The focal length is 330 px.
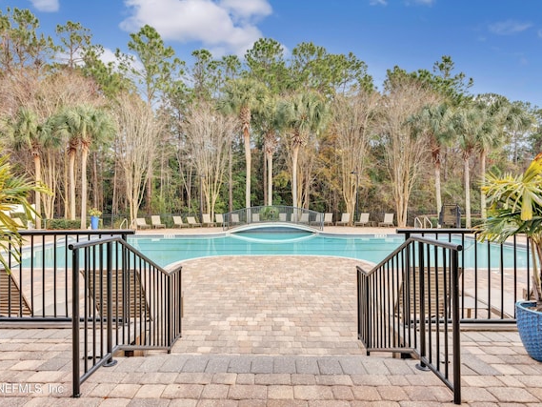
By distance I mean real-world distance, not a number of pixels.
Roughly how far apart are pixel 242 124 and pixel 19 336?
16.5m

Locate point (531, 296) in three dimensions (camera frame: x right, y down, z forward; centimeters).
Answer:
(225, 81, 290)

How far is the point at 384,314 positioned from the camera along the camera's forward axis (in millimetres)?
2617

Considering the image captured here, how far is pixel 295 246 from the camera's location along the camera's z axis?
38.1 feet

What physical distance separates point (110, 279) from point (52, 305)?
94.6 inches

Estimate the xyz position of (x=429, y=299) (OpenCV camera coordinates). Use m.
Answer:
(0.92, 0.56, 1.94)

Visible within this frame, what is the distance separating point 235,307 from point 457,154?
2198cm

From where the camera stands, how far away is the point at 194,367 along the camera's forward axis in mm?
2115

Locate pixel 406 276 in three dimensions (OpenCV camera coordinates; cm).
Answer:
(90, 49, 222)

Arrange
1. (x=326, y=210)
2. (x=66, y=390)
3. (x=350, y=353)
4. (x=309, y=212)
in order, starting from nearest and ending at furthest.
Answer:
(x=66, y=390), (x=350, y=353), (x=309, y=212), (x=326, y=210)

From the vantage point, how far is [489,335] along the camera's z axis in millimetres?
2752

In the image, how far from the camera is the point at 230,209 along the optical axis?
22.3 metres

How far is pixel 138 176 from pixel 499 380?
18.6m

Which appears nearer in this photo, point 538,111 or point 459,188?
point 459,188

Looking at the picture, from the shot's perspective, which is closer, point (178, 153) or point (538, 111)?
point (178, 153)

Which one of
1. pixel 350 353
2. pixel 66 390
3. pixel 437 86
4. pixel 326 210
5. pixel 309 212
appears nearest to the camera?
pixel 66 390

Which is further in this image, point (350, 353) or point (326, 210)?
point (326, 210)

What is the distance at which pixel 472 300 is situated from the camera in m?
3.95

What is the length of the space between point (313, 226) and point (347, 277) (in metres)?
10.3

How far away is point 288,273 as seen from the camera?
6.53m

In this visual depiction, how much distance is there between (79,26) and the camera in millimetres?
19317

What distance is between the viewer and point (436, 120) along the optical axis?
16199 millimetres

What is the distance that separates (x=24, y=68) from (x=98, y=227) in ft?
31.8
